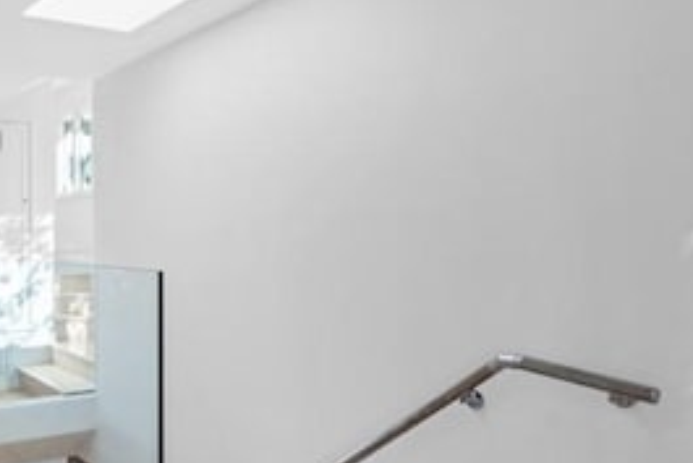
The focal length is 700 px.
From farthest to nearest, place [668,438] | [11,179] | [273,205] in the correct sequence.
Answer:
[11,179], [273,205], [668,438]

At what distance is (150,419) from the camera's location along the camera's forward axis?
178cm

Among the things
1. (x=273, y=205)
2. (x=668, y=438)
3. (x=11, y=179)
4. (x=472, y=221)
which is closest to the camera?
(x=668, y=438)

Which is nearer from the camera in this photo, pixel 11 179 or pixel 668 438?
pixel 668 438

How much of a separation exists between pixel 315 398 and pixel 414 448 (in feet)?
1.79

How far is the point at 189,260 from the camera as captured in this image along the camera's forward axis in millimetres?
3653

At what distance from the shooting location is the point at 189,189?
364cm

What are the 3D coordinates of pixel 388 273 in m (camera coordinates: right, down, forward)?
(0.12, 0.15, 2.65)

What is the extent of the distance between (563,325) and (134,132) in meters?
2.77

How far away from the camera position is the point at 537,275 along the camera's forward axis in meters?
2.25

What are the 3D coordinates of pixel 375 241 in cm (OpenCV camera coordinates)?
(7, 4, 270)

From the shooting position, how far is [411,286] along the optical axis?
2573 millimetres

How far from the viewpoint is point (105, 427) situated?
2073mm

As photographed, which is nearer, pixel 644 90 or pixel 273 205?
pixel 644 90

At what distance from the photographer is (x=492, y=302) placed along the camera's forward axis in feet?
7.73

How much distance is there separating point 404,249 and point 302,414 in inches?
35.5

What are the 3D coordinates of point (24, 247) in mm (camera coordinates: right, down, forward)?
(-2767, 136, 5543)

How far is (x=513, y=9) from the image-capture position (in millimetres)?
2329

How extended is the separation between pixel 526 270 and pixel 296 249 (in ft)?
3.46

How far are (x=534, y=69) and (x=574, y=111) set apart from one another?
0.61ft

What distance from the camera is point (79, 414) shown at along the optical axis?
7.44ft

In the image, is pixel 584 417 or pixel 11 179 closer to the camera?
pixel 584 417

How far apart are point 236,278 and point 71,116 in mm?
3394
